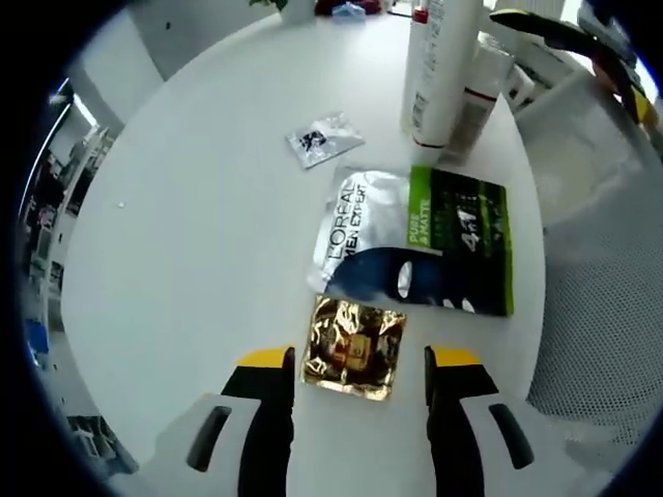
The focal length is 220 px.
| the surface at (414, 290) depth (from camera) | 145 millimetres. |
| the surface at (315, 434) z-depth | 119 millimetres. |
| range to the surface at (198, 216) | 179 millimetres. |
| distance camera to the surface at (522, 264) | 147 millimetres. |
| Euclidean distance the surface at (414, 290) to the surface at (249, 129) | 250 millimetres. |
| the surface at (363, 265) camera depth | 153 millimetres. |
